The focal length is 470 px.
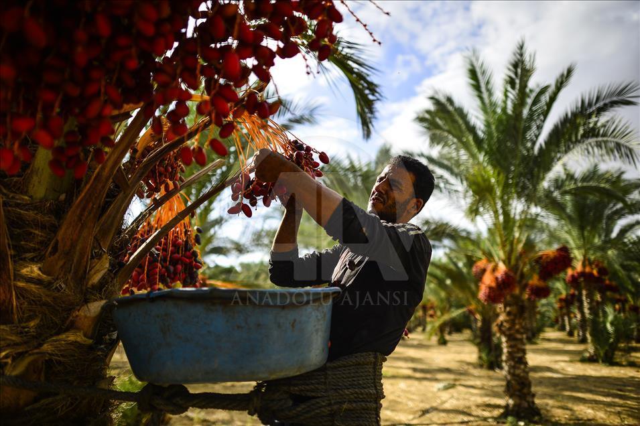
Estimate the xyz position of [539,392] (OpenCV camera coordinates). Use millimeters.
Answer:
(3772, 3097, 8062)

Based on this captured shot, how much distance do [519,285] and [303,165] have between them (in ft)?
21.6

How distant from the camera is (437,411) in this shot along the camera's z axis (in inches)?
270

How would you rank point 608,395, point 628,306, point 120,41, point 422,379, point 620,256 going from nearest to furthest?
point 120,41, point 608,395, point 422,379, point 620,256, point 628,306

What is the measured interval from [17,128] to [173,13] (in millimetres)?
326

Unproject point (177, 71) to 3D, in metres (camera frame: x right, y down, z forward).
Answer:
(-0.27, -0.27, 0.89)

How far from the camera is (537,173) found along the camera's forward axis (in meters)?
6.37

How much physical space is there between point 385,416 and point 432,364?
5657 mm

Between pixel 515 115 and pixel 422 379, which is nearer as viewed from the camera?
pixel 515 115

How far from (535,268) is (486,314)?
369 centimetres

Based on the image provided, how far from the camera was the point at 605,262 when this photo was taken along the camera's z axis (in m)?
13.0

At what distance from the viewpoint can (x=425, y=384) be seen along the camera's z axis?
900cm

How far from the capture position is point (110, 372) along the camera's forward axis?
137 centimetres

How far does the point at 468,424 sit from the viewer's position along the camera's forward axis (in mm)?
6270

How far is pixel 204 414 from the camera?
20.3 feet

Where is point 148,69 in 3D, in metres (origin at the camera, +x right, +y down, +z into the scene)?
(-0.33, -0.27, 0.89)

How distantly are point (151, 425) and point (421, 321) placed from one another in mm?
28518

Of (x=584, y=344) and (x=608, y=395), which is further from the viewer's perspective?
(x=584, y=344)

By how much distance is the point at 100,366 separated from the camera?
3.88ft

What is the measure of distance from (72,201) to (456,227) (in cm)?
762

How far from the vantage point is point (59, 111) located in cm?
90

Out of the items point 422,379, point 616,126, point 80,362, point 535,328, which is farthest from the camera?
point 535,328

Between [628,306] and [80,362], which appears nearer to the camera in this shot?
[80,362]
